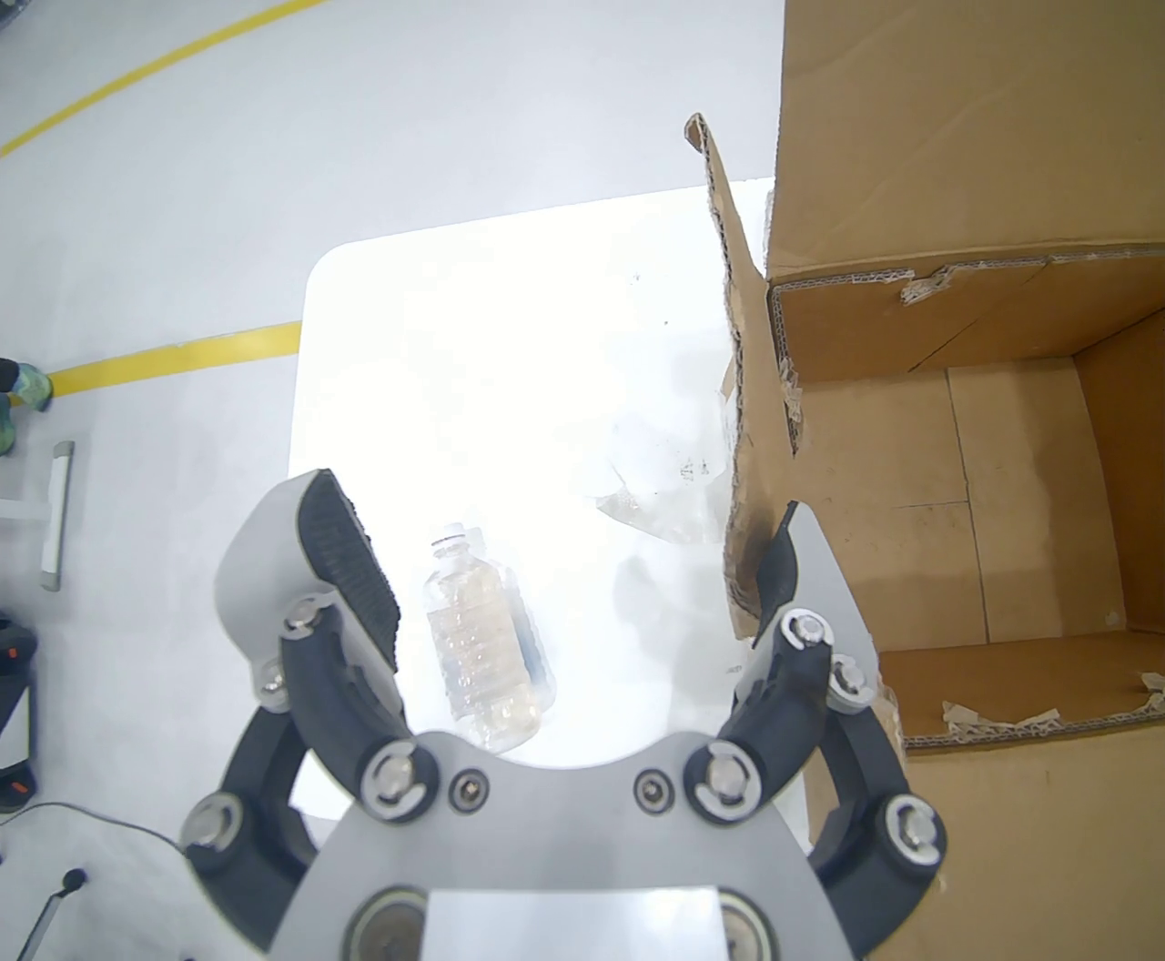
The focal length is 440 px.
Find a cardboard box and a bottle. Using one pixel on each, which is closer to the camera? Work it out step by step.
Cardboard box: at (948, 335), depth ≈ 28.7 cm
Bottle: at (471, 622), depth ≈ 37.7 cm
Comparison: 28.7 < 37.7
Closer to the camera: cardboard box
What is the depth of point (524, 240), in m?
0.443
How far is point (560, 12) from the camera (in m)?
1.219
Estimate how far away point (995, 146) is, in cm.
17.5
